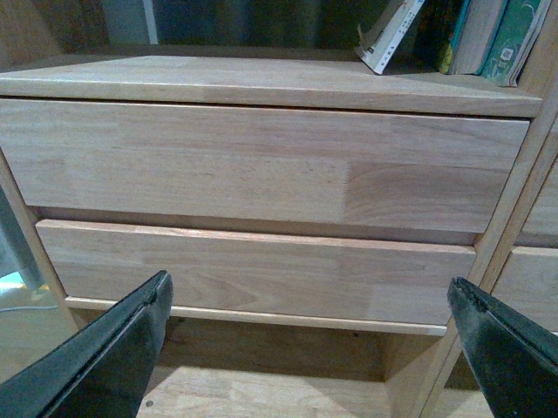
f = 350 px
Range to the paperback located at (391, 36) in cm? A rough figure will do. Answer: 38
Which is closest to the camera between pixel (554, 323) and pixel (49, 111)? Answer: pixel (49, 111)
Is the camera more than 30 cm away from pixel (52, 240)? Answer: yes
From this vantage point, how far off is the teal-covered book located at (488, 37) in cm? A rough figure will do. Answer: 38
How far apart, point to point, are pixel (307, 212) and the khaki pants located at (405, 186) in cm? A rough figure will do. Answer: no khaki pants in view
